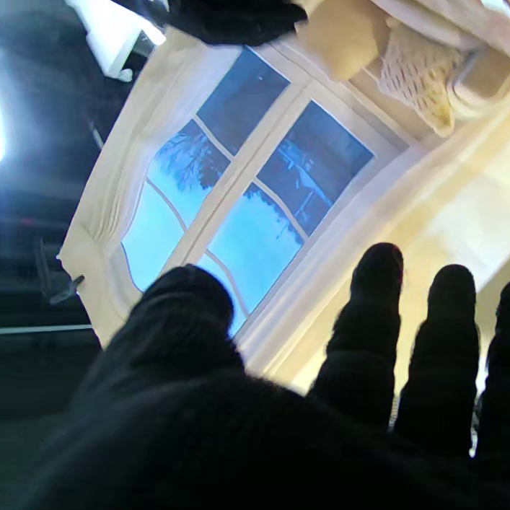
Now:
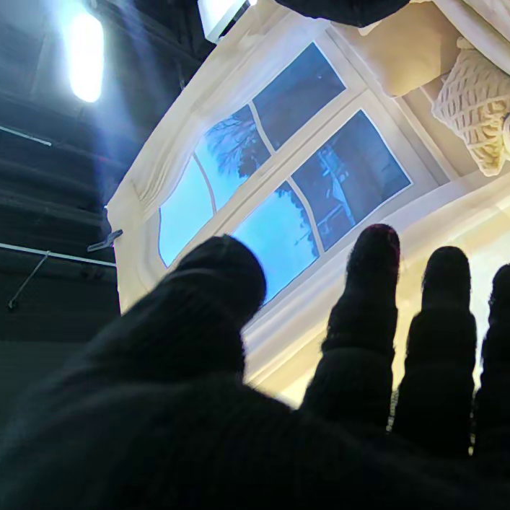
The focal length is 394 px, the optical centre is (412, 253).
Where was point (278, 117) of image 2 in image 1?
[228, 124]
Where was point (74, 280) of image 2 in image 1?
[25, 354]
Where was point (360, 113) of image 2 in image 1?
[311, 103]
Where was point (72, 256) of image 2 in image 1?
[20, 328]
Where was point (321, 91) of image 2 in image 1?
[266, 91]
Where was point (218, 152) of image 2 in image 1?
[174, 170]
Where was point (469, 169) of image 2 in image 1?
[425, 132]
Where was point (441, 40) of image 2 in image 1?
[370, 21]
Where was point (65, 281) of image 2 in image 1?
[15, 357]
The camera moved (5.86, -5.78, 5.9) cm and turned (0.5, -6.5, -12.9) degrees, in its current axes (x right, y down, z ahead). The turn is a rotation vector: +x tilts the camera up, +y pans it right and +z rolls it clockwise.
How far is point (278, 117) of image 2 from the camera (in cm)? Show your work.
Match in image 1: (228, 124)
Lens distortion: small
Corrected for the turn = (228, 124) rotated by (-0.5, 6.5, 12.9) degrees = (311, 102)
Disparity in x = 311 - 278 = 33 px
Pixels from centre = 311 - 412 = -101 px
Depth = (focal length * move right - pixels from centre * move ahead) / disparity = (394 * 5.86 - (-101) * 5.9) / 33 = (2308.84 - (-595.9)) / 33 = 2904.74 / 33 = 88.0 cm
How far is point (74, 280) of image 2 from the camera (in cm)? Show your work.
Match in image 1: (25, 354)
Lens distortion: too large to triangulate
Depth by eye ≈ 256.8 cm
